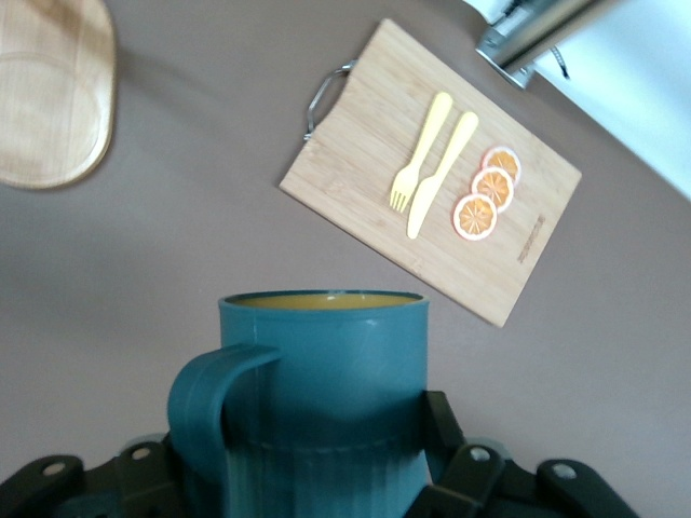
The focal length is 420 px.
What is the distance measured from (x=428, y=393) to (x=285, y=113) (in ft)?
1.328

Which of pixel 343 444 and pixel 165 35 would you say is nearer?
pixel 343 444

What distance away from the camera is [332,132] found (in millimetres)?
473

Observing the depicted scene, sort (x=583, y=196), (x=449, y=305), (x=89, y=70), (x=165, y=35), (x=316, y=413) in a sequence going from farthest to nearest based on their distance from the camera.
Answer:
(x=583, y=196)
(x=449, y=305)
(x=165, y=35)
(x=89, y=70)
(x=316, y=413)

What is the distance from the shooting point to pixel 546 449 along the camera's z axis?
1.869ft

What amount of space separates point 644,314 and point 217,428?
0.687 m

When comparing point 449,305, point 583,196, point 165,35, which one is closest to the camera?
point 165,35

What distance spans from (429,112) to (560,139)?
0.206m

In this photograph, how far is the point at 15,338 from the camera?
41.2 centimetres

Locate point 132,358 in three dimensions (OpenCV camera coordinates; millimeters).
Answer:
(-229, 100, 439)

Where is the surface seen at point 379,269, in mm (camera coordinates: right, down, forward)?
(37, 7, 507)

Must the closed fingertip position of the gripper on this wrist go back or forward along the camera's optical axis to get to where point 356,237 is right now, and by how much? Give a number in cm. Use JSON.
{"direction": "forward", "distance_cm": 32.5}

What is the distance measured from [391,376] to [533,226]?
0.480 m

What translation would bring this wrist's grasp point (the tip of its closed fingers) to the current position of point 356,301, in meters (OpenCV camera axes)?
(0.014, -0.046, 0.015)

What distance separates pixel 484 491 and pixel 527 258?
49.4cm

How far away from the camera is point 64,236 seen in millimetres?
422

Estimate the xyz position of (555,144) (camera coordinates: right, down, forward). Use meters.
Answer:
(0.281, -0.163, 0.565)

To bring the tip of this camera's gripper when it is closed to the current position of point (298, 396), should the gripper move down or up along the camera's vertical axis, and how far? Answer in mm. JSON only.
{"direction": "up", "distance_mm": 24}

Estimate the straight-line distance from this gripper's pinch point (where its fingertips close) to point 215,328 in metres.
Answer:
0.326

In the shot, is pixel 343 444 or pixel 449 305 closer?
pixel 343 444

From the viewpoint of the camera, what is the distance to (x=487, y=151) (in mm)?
520

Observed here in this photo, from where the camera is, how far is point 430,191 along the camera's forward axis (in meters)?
0.500

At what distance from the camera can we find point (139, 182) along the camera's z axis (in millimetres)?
439

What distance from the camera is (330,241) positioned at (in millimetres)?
491

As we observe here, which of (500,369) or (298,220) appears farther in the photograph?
(500,369)

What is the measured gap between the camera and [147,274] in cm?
44.2
